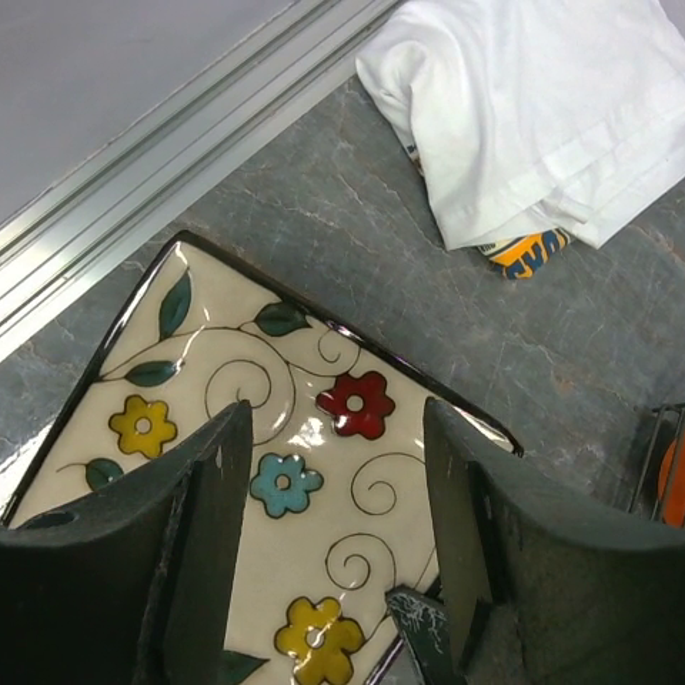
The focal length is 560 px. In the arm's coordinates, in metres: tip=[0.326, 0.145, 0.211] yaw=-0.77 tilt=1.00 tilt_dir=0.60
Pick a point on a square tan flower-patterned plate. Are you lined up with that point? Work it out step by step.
Square tan flower-patterned plate: pixel (210, 336)
Going straight down, the gripper lands at: (243, 403)
Offset right in the image ≈ -0.024 m
Offset up in the image ≈ 0.034 m
Image right, in the arm's axes = (cos(yaw), sin(yaw)) = (cos(-0.77), sin(-0.77)) = (0.718, -0.696)
Image up, in the arm's axes = (-sin(yaw), cos(yaw)) = (0.696, 0.718)
Move = offset right * image right + offset up * image up = -0.024 * (0.718, -0.696) + 0.034 * (0.696, 0.718) = (0.006, 0.041) m
Goal = tip + move = (0.326, 0.145) + (0.006, 0.041) = (0.332, 0.186) m
Distance to move = sqrt(0.006^2 + 0.041^2) = 0.041 m
Lined up (within 0.02 m)? 0.041 >= 0.02, so no
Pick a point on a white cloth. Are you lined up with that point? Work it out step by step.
White cloth: pixel (545, 113)
Going straight down, the gripper lands at: (243, 403)
Offset right in the image ≈ 0.189 m
Offset up in the image ≈ 0.189 m
Image right, in the arm's axes = (cos(yaw), sin(yaw)) = (cos(-0.77), sin(-0.77)) = (0.718, -0.696)
Image up, in the arm's axes = (-sin(yaw), cos(yaw)) = (0.696, 0.718)
Move = offset right * image right + offset up * image up = 0.189 * (0.718, -0.696) + 0.189 * (0.696, 0.718) = (0.267, 0.004) m
Goal = tip + move = (0.326, 0.145) + (0.267, 0.004) = (0.593, 0.149) m
Distance to move = sqrt(0.267^2 + 0.004^2) = 0.267 m
Lined up (within 0.02 m)? 0.267 >= 0.02, so no
